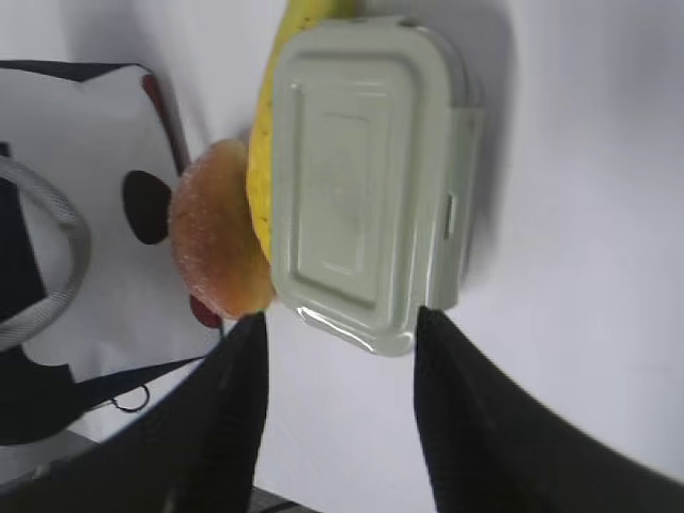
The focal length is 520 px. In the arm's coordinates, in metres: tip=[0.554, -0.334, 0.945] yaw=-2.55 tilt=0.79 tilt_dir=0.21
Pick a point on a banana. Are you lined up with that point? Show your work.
Banana: pixel (261, 167)
Where the gripper would land if lowered vertically: (571, 251)
Error right in the image ≈ -0.163 m
Error up in the image ≈ 0.036 m
Image right, in the arm's axes = (cos(yaw), sin(yaw)) = (cos(-2.55), sin(-2.55)) = (-0.830, -0.558)
Image up, in the arm's axes = (-sin(yaw), cos(yaw)) = (0.558, -0.830)
Move = error right × image right + error up × image up = -0.163 × (-0.830, -0.558) + 0.036 × (0.558, -0.830) = (0.155, 0.061) m
Target = tip + move = (0.554, -0.334) + (0.155, 0.061) = (0.709, -0.273) m
Length of the move = √(0.155² + 0.061²) = 0.167 m
Lined up (within 0.02 m)? 0.167 ≥ 0.02, so no
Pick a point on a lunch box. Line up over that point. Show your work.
Lunch box: pixel (363, 182)
Where the gripper would land if lowered vertically: (571, 251)
Error right in the image ≈ -0.069 m
Error up in the image ≈ 0.032 m
Image right, in the arm's axes = (cos(yaw), sin(yaw)) = (cos(-2.55), sin(-2.55)) = (-0.830, -0.558)
Image up, in the arm's axes = (-sin(yaw), cos(yaw)) = (0.558, -0.830)
Move = error right × image right + error up × image up = -0.069 × (-0.830, -0.558) + 0.032 × (0.558, -0.830) = (0.075, 0.012) m
Target = tip + move = (0.554, -0.334) + (0.075, 0.012) = (0.629, -0.322) m
Length of the move = √(0.075² + 0.012²) = 0.076 m
Lined up to begin with (within 0.02 m)? 0.076 ≥ 0.02, so no
